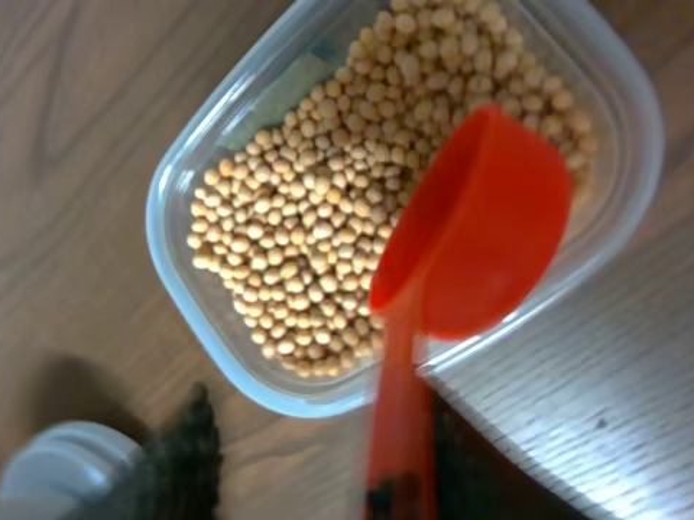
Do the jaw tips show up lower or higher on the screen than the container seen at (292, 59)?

lower

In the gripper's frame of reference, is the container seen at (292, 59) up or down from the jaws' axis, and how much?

2.6 inches up

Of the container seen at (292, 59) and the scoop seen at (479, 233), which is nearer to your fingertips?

the scoop

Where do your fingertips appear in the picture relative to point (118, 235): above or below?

below

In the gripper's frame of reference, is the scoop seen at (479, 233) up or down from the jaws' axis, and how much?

1.1 inches up

